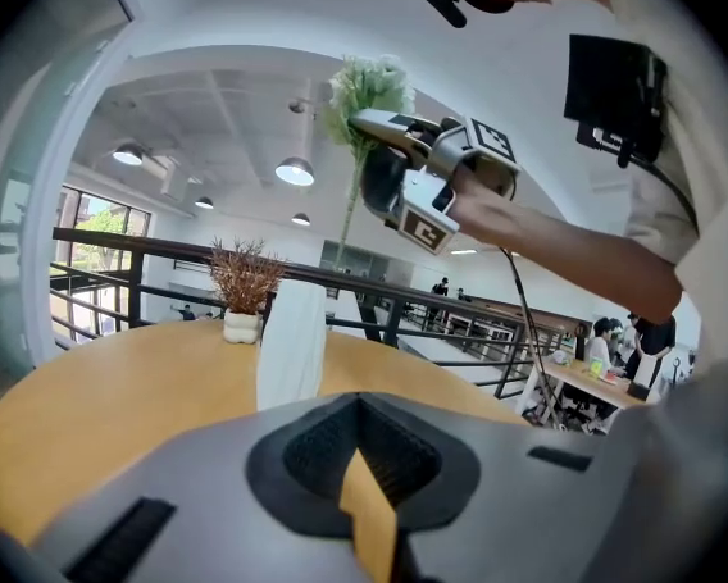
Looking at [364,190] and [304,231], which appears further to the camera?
[304,231]

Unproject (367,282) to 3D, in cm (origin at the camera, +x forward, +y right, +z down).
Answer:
(89.5, 1.5, -4.2)

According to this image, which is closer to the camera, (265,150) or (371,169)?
(371,169)

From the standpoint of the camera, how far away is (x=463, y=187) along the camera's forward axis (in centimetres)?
19.3

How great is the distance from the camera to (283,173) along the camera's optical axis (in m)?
2.103

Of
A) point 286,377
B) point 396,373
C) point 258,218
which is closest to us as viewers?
point 286,377

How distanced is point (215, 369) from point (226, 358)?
5.5 centimetres

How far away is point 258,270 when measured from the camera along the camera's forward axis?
431mm

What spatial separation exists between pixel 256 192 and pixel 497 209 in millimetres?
6563

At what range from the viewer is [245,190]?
489.2 cm

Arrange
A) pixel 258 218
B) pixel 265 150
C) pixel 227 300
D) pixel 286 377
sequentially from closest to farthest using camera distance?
pixel 286 377 → pixel 227 300 → pixel 265 150 → pixel 258 218

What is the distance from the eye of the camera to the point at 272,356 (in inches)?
6.67

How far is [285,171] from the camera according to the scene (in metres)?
2.050

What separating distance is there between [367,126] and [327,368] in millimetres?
463

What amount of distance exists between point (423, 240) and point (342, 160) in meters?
4.775

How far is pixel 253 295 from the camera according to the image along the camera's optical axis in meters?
0.421

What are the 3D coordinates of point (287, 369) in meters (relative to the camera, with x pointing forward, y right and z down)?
(0.169, -0.073, 0.075)

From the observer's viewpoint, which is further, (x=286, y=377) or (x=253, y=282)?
(x=253, y=282)

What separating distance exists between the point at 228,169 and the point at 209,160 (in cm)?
58.7

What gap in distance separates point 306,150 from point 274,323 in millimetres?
4593

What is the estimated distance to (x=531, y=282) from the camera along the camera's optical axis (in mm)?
4924

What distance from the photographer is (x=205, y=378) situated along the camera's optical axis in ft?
0.831

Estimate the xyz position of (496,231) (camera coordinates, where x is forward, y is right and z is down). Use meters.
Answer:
(0.200, 0.156, -0.072)
